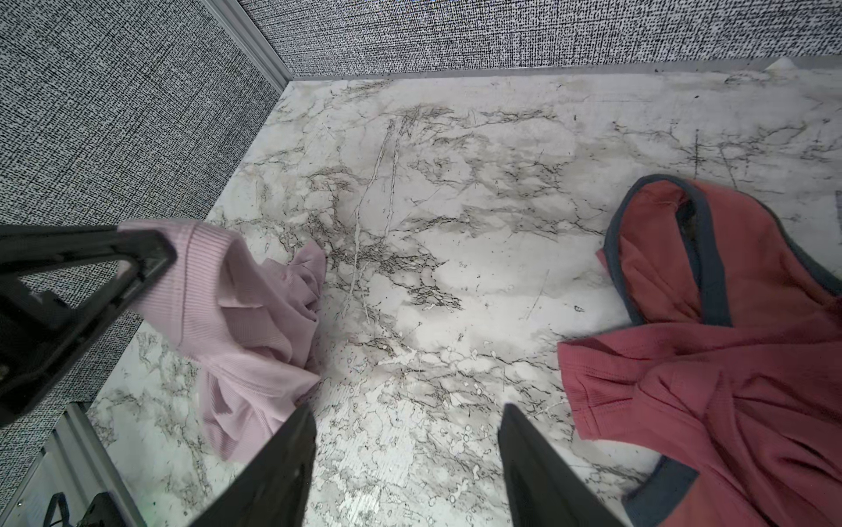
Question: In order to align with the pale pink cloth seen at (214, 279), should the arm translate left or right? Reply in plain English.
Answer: Relative to my fingers, the pale pink cloth is on my left.

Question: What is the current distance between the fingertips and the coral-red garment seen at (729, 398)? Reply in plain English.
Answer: Measured from the fingertips, the coral-red garment seen at (729, 398) is 22 centimetres away.

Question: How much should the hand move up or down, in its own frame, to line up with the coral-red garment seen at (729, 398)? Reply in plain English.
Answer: The up/down offset of the coral-red garment seen at (729, 398) from the tool axis, in the end effector's frame, is 7 centimetres down.

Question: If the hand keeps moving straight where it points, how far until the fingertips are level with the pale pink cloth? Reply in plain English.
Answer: The gripper's remaining advance to be level with the pale pink cloth is 6 centimetres.

